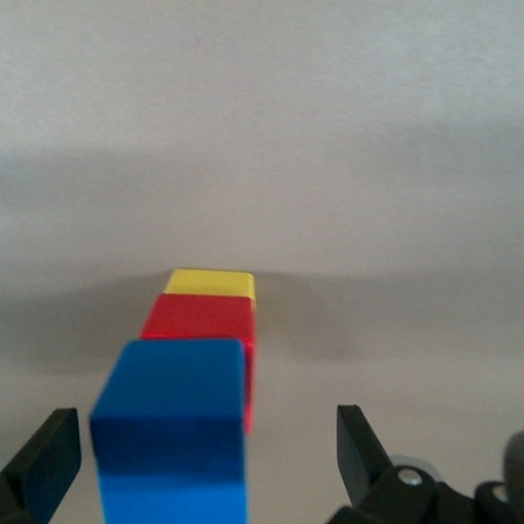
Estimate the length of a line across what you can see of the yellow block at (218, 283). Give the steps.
Actual size ≈ 4.9 cm
Edge pixels: (170, 279), (253, 287)
Size in pixels = √((253 − 170)² + (287 − 279)²) = 83 px
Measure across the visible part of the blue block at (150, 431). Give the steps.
Actual size ≈ 4.8 cm
Edge pixels: (92, 431), (242, 431)
Size in pixels = 242 − 92 = 150 px
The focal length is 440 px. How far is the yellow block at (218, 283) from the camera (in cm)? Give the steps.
Distance from the camera = focal length × actual size ÷ size in pixels = 440 × 4.9 ÷ 83 = 26.0 cm
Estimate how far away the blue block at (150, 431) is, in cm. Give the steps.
Distance from the camera = focal length × actual size ÷ size in pixels = 440 × 4.8 ÷ 150 = 14.1 cm
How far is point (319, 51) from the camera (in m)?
0.24
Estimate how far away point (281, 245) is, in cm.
26.9
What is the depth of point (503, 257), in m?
0.27
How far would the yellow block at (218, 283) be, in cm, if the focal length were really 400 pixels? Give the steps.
Distance from the camera = focal length × actual size ÷ size in pixels = 400 × 4.9 ÷ 83 = 23.6 cm
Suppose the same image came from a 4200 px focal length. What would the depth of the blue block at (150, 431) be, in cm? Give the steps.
Distance from the camera = focal length × actual size ÷ size in pixels = 4200 × 4.8 ÷ 150 = 134.4 cm
